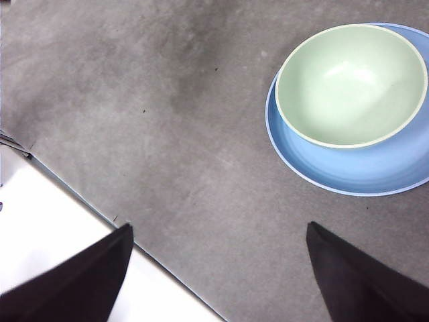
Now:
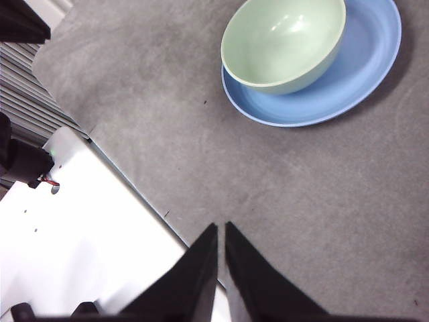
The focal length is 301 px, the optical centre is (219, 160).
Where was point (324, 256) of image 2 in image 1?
[256, 235]
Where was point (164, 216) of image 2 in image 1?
[113, 220]
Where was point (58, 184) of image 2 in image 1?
[1, 203]
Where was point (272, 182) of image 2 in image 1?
[209, 177]
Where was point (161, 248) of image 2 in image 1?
hidden
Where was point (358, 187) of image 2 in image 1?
[278, 174]
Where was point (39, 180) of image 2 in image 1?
out of view
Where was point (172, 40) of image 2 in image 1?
[107, 54]
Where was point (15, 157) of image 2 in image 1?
out of view
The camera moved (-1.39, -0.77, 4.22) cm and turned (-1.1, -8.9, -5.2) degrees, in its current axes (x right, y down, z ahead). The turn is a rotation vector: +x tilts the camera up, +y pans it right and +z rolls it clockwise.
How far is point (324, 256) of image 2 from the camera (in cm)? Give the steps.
In image 1: (256, 235)
Lens distortion: small
With the camera's turn undone = (256, 235) rotated by (1.1, 8.9, 5.2) degrees = (297, 236)
Disparity in x = 297 − 324 = -27 px
Pixels from centre = 297 − 219 = 78 px
Depth = (focal length × move right − pixels from centre × move ahead) / disparity = (301 × (-1.39) − 78 × 4.22) / (-27) = (-418.39 − 329.16) / (-27) = -747.55 / (-27) = 27.7 cm
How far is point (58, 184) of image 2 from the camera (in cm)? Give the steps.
In image 1: (1, 203)
Lens distortion: small
With the camera's turn undone = (1, 203) rotated by (1.1, 8.9, 5.2) degrees = (63, 177)
Disparity in y = 177 − 184 = -7 px, too small to triangulate
Estimated depth ≈ 49.3 cm
